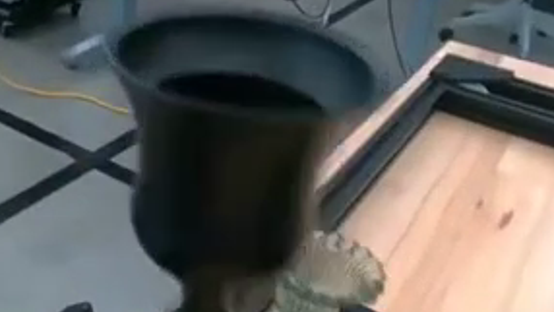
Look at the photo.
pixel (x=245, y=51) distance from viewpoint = 3.1 inches
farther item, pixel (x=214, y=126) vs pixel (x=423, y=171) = pixel (x=423, y=171)
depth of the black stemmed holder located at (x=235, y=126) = 2.8 inches
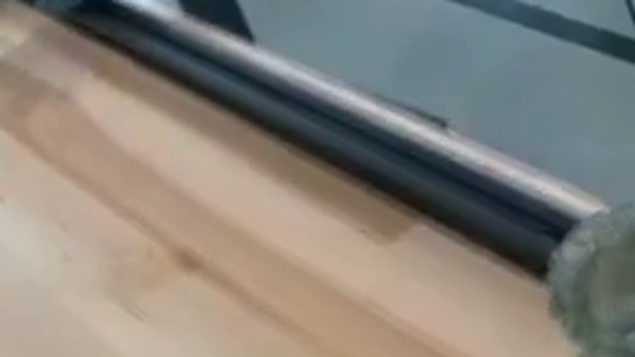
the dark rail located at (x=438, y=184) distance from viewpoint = 11.3 inches
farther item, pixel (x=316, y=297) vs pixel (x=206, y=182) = pixel (x=206, y=182)
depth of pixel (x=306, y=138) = 13.4 inches
